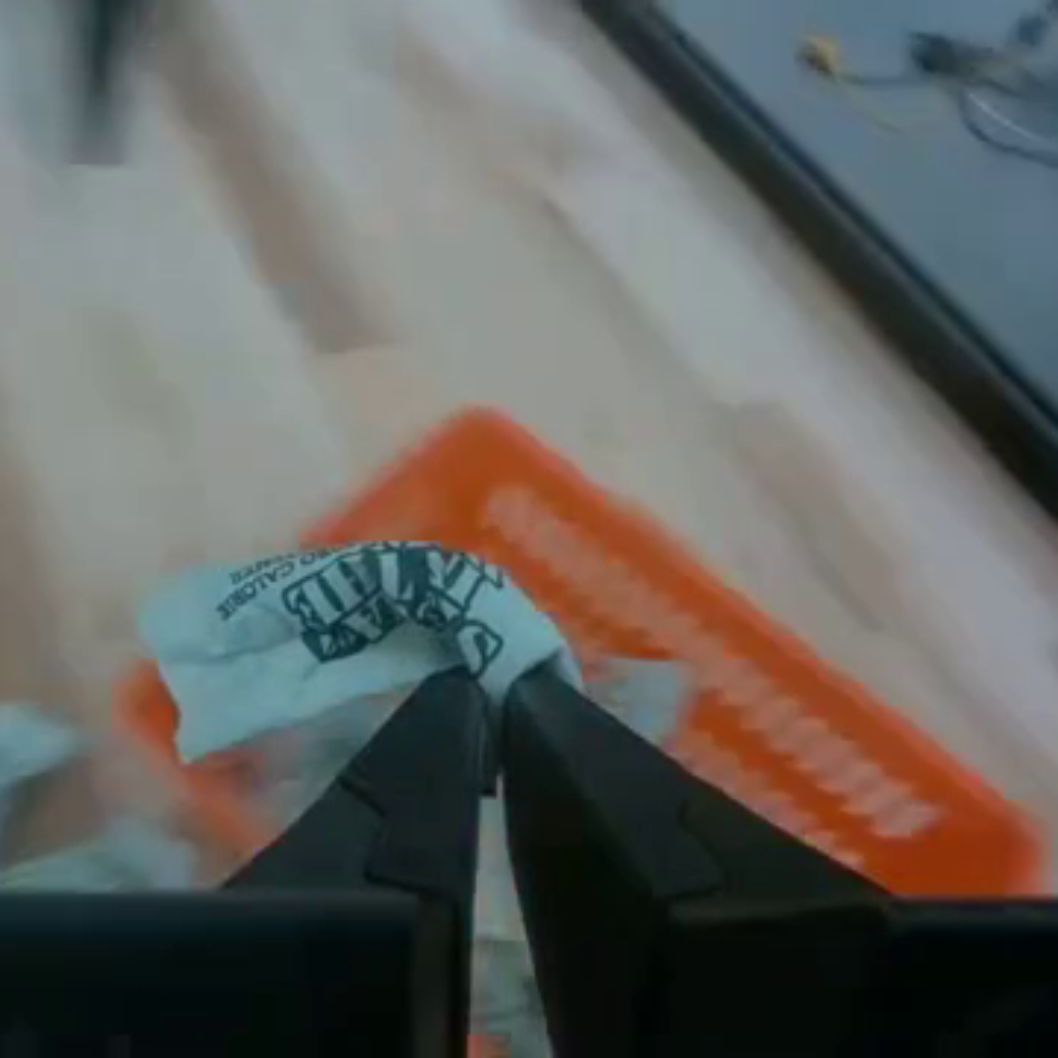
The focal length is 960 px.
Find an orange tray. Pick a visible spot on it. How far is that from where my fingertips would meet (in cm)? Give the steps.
Where the fingertips would meet: pixel (491, 697), depth ≈ 10.9 cm
Orange tray: pixel (789, 736), depth ≈ 21.3 cm
Forward = object depth - fingertip depth = 21.3 - 10.9 = 10.4 cm
Right of the fingertips ≈ 7.7 cm
Down from the fingertips ≈ 2.7 cm
Total distance = sqrt(forward^2 + right^2 + down^2) = sqrt(10.4^2 + 7.7^2 + 2.7^2) = 13.2 cm
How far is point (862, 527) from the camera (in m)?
0.310
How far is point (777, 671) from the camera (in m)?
0.207
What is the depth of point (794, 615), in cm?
28.4
